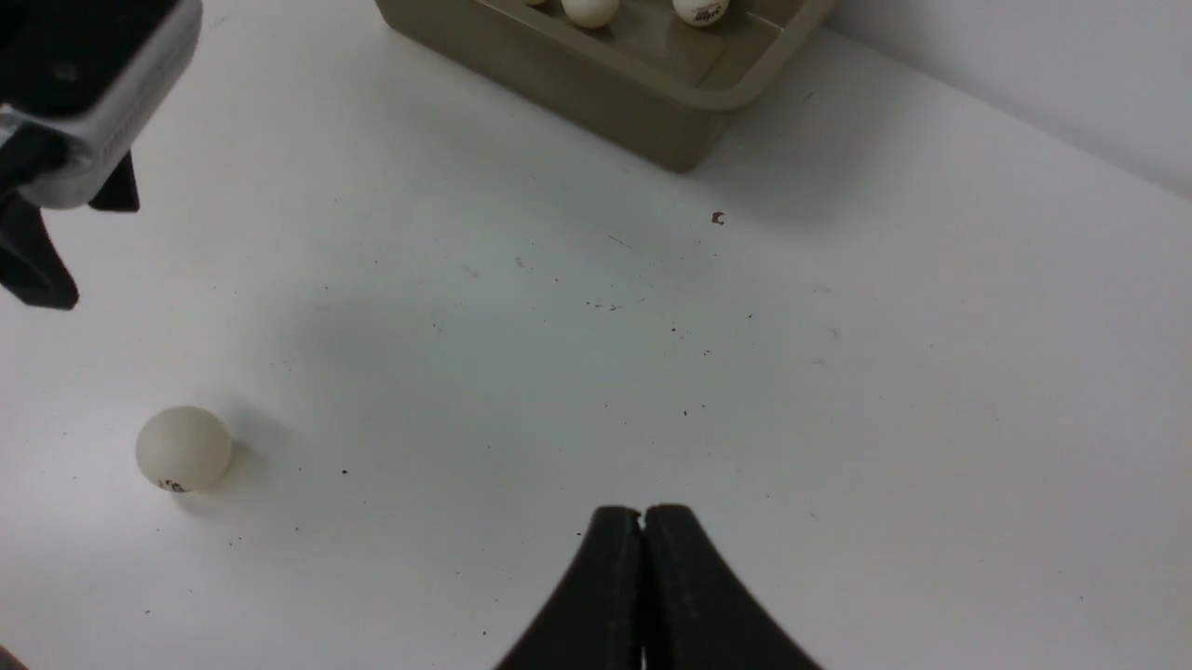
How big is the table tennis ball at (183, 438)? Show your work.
True size ≈ 4.0 cm
Edge pixels: (183, 407), (183, 491)
Size in the image = 491 − 407 = 84 px
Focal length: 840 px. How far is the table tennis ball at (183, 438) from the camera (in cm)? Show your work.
Depth = focal length × true size / size in the image = 840 × 4.0 / 84 = 40.0 cm
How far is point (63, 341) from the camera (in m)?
0.451
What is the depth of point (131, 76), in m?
0.263
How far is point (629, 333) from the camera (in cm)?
48.1
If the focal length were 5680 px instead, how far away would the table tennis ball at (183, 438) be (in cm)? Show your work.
Depth = focal length × true size / size in the image = 5680 × 4.0 / 84 = 270.5 cm
